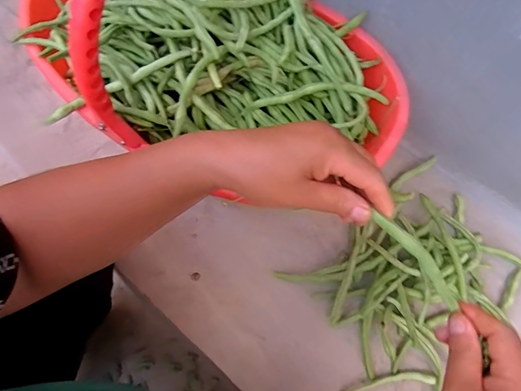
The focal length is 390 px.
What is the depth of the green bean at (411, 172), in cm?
58.4
